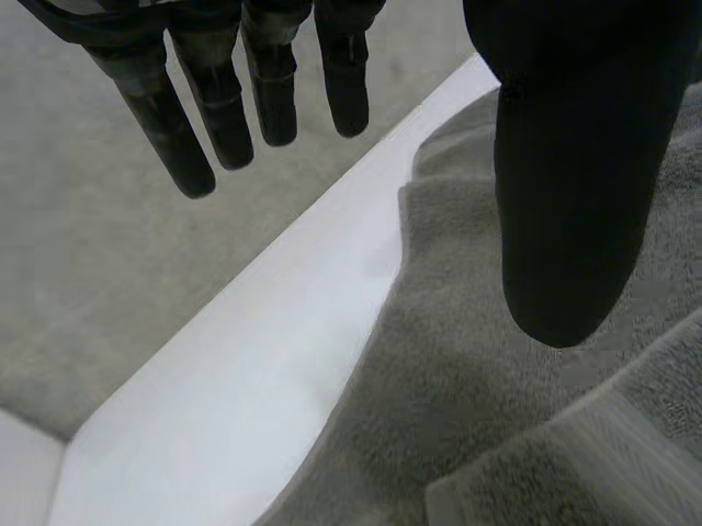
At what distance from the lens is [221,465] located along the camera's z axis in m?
0.420

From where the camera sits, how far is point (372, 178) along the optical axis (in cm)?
66.4

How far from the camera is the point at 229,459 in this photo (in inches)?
16.48

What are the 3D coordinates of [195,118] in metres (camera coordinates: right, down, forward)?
(-0.223, -0.211, 0.611)

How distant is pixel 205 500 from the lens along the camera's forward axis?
39.5 cm

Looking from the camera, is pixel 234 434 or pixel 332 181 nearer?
pixel 234 434

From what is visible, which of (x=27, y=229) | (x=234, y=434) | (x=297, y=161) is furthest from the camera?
(x=297, y=161)

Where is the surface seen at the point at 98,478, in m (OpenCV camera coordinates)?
(-0.303, 0.253, 0.509)

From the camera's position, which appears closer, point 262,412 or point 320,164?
point 262,412

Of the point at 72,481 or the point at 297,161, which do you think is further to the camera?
the point at 297,161

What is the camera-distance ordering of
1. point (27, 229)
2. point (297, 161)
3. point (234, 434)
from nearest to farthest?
point (234, 434) → point (27, 229) → point (297, 161)

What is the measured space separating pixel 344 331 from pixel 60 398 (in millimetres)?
468

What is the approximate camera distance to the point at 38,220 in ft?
1.848

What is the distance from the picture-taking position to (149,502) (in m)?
0.432

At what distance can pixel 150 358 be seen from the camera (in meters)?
0.661

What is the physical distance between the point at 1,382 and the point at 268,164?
0.484m

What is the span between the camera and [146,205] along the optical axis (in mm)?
614

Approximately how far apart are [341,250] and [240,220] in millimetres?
198

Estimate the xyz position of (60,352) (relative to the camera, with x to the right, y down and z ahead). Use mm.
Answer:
(-418, 123, 612)

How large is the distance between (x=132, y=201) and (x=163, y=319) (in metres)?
0.185

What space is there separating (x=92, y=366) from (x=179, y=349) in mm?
137

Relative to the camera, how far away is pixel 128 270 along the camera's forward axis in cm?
62.4

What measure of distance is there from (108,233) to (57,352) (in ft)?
0.611
